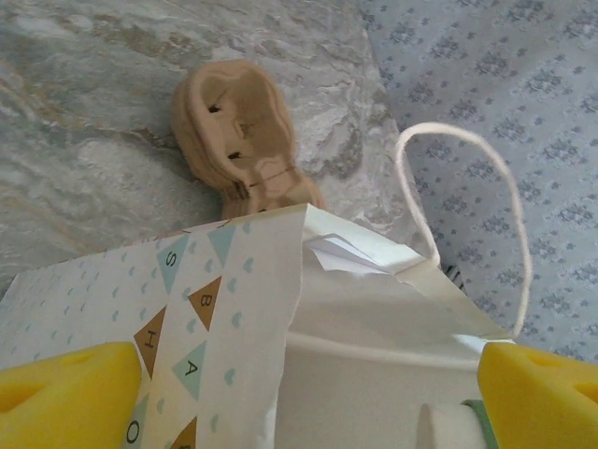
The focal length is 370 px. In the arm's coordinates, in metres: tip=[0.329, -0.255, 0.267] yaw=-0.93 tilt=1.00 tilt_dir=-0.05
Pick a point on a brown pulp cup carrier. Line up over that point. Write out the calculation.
Brown pulp cup carrier: at (234, 131)
Spot straight below the gripper: (66, 335)
Offset right in the image ≈ 0.108 m
Offset up in the image ≈ 0.192 m
Image right, in the arm's axes = (cos(yaw), sin(yaw)) = (cos(-0.93), sin(-0.93)) = (0.598, -0.802)
Image up, in the arm's axes = (-sin(yaw), cos(yaw)) = (0.802, 0.598)
Move = offset right × image right + offset up × image up = 0.108 × (0.598, -0.802) + 0.192 × (0.802, 0.598) = (0.219, 0.028) m
New position = tip + move = (0.329, -0.255) + (0.219, 0.028) = (0.548, -0.227) m
Length of the move = √(0.219² + 0.028²) = 0.221 m
Lined up already (within 0.02 m)? 0.221 ≥ 0.02, so no
